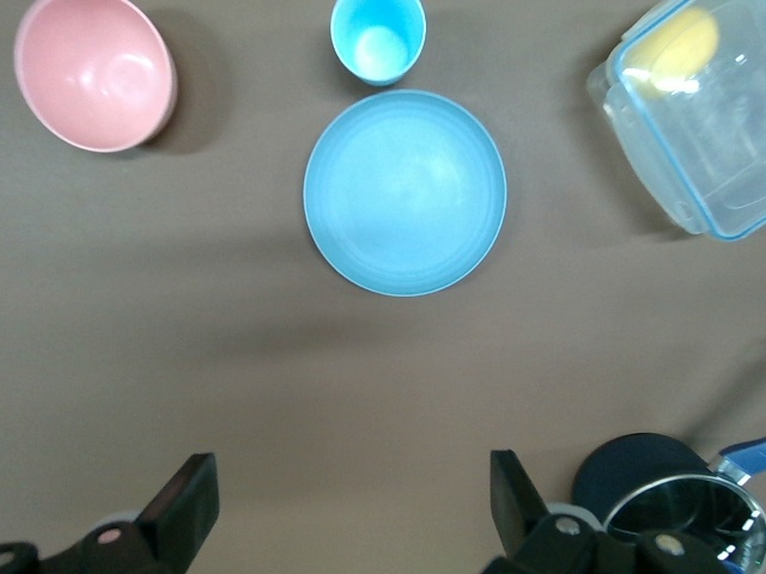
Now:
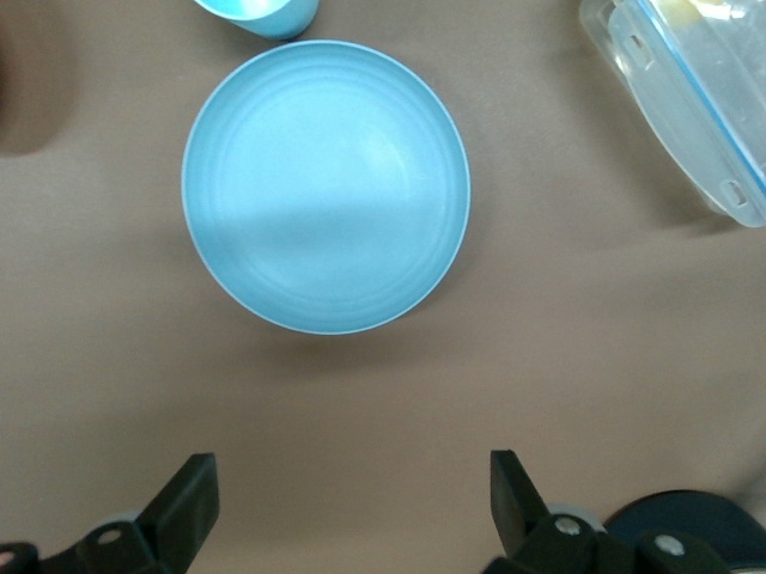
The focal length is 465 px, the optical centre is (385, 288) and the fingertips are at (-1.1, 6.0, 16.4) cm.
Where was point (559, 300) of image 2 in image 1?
[561, 283]
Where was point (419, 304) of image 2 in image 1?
[462, 279]
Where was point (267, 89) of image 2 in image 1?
[367, 120]
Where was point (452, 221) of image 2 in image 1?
[490, 221]
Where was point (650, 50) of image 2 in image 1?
[631, 115]
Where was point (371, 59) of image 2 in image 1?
[442, 104]
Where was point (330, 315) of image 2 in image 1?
[398, 283]
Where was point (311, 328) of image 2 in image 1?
[385, 291]
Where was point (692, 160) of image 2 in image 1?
[657, 187]
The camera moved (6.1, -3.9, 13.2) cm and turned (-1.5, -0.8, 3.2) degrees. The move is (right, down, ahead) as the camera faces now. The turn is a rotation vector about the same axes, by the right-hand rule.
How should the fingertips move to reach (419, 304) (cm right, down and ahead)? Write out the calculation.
In image 1: (462, 279)
Lens distortion: small
Corrected for the turn = (462, 279) rotated by (1.5, 0.8, -3.2) degrees = (468, 262)
Parallax in x = 468 - 419 = 49 px
Pixels from centre = 468 - 385 = 83 px
Depth = (focal length × move right - pixels from centre × move ahead) / parallax = (465 × 6.1 - 83 × 13.2) / 49 = (2836.5 - 1095.6) / 49 = 1740.9 / 49 = 35.5 cm
Right of the camera = (x - centre x) × depth / focal length = (419 - 385) × 35.5 / 465 = 2.6 cm
Down from the camera = (y - centre y) × depth / focal length = (304 - 288) × 35.5 / 465 = 1.2 cm
From the fingertips = (right, down, depth) - fingertips = (2.6, 1.2, 35.5) - (-1.1, 6.0, 16.4) = (3.7, -4.8, 19.1) cm
If I closed now, would that point be between the fingertips? no
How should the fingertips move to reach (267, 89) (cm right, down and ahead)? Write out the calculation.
In image 1: (367, 120)
Lens distortion: small
Corrected for the turn = (367, 120) rotated by (1.5, 0.8, -3.2) degrees = (364, 107)
Parallax in x = 364 - 267 = 97 px
Pixels from centre = 364 - 385 = -21 px
Depth = (focal length × move right - pixels from centre × move ahead) / parallax = (465 × 6.1 - (-21) × 13.2) / 97 = (2836.5 - (-277.2)) / 97 = 3113.7 / 97 = 32.1 cm
Right of the camera ≈ -8.3 cm
Down from the camera ≈ -14.0 cm
From the fingertips = (right, down, depth) - fingertips = (-8.3, -14.0, 32.1) - (-1.1, 6.0, 16.4) = (-7.2, -20.0, 15.7) cm
If I closed now, would that point be between the fingertips? no
